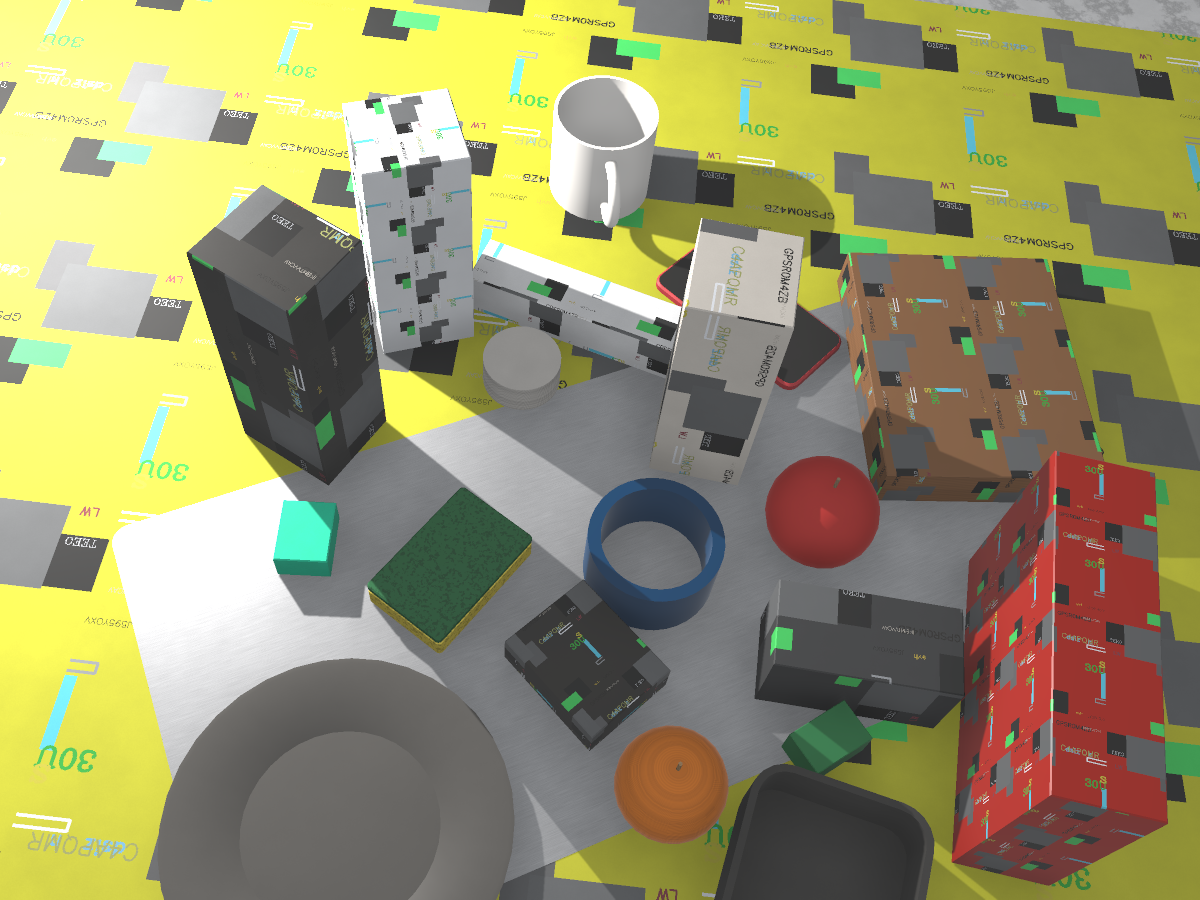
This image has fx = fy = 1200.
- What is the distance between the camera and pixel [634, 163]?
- About 967 millimeters.
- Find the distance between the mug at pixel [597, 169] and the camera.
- About 963 millimeters.
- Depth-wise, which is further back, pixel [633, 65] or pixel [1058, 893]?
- Pixel [633, 65].
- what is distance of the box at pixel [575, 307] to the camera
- About 916 millimeters.
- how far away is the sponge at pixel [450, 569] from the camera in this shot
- About 808 millimeters.
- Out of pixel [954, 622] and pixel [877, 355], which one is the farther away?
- Pixel [877, 355].
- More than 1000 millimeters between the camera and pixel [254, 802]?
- No.
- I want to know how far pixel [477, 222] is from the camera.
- About 1003 millimeters.
